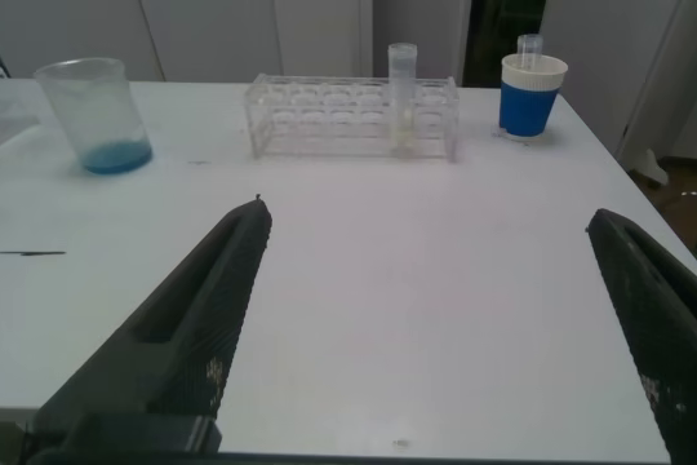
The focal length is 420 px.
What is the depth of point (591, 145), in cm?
53.5
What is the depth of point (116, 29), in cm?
127.9
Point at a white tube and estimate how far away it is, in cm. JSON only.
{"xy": [403, 96], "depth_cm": 47.1}
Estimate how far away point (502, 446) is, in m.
0.242
